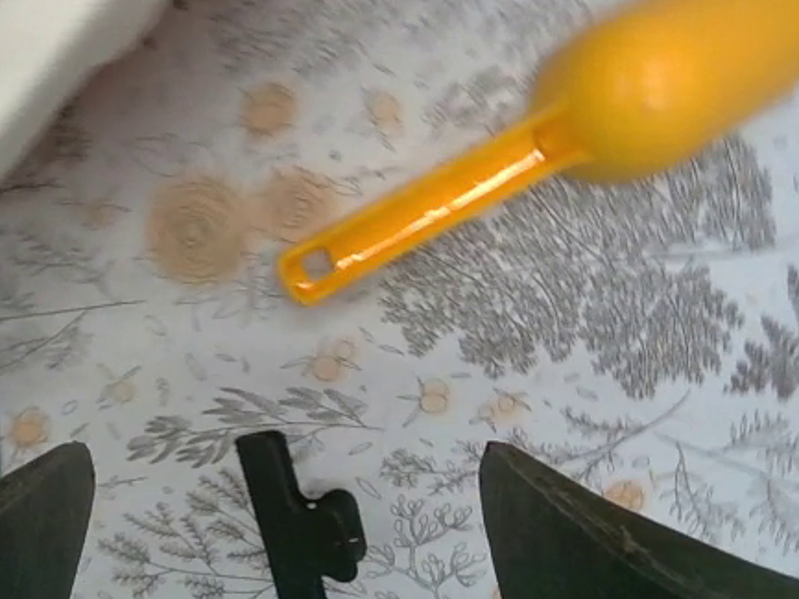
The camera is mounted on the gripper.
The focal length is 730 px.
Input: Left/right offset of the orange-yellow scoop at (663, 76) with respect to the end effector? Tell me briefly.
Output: Just about 4.8 inches right.
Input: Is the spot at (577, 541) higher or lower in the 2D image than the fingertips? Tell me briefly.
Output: In the 2D image, the spot at (577, 541) appears lower than the fingertips.
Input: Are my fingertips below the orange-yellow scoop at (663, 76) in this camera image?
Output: Yes.
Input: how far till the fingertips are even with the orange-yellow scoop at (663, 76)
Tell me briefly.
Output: Approximately 5.6 inches.
